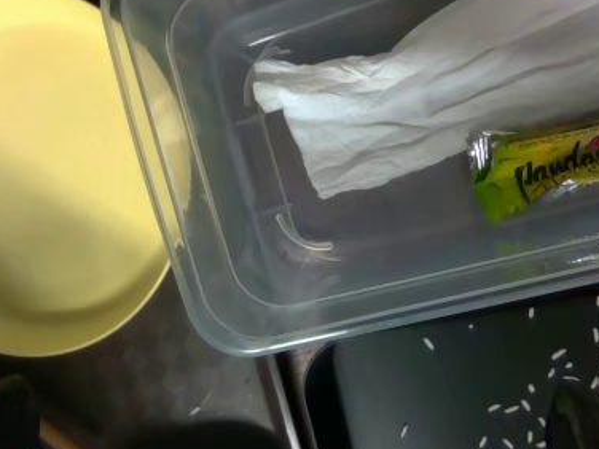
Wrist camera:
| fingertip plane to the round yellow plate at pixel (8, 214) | 187 mm. |
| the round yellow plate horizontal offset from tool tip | Left 152 mm. |
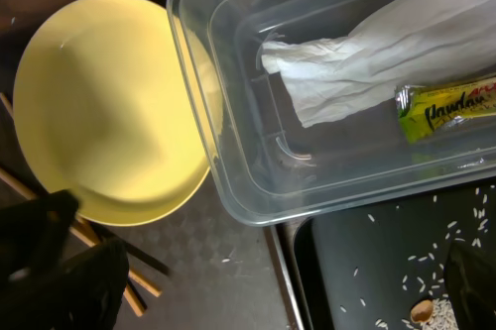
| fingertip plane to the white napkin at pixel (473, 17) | 158 mm. |
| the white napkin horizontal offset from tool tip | Right 126 mm. |
